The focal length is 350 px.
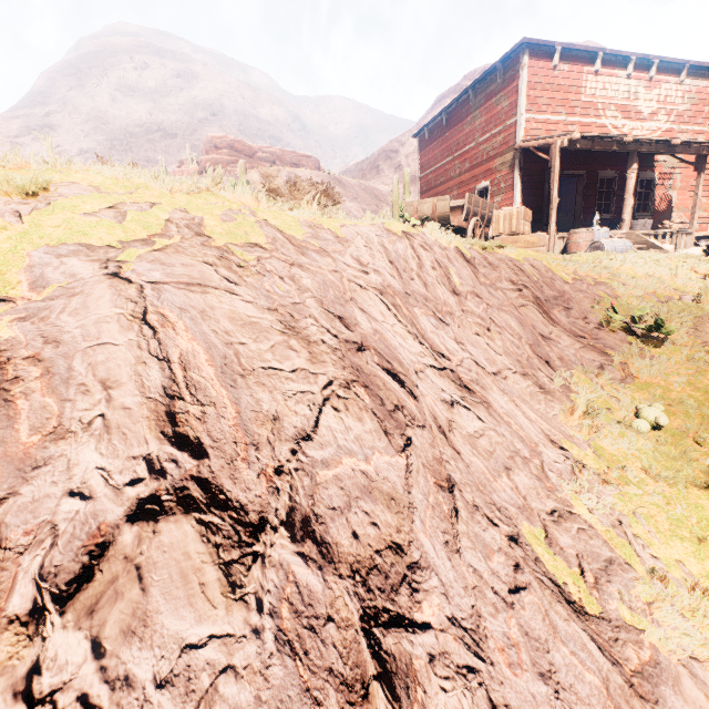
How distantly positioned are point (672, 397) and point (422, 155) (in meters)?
18.5

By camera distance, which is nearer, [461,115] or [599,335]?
[599,335]

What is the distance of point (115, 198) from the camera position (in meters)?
2.78

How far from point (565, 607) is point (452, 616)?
2.56 ft

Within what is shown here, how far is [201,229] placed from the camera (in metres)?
2.87

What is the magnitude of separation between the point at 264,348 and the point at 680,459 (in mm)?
3819

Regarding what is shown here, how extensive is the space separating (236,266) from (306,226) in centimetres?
194

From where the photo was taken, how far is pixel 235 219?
11.5 feet

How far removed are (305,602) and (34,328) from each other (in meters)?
1.43

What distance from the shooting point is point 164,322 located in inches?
61.6

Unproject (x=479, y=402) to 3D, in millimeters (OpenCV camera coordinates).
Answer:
(1105, 427, 3143)

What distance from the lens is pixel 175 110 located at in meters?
75.2

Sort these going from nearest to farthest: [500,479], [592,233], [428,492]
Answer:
1. [428,492]
2. [500,479]
3. [592,233]

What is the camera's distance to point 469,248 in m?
5.86

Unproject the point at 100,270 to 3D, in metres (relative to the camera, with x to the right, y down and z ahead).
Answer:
(-1.33, -0.44, 1.85)

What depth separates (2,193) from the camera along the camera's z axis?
2.47 meters

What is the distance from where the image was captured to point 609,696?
149cm

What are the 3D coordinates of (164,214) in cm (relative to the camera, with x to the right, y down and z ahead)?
(-152, -112, 284)

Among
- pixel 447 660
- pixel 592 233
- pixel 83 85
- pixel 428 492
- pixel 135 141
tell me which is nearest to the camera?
pixel 447 660

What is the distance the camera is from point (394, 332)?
3.17 meters

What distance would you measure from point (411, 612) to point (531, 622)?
2.28 feet

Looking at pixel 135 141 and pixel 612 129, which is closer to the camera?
pixel 612 129
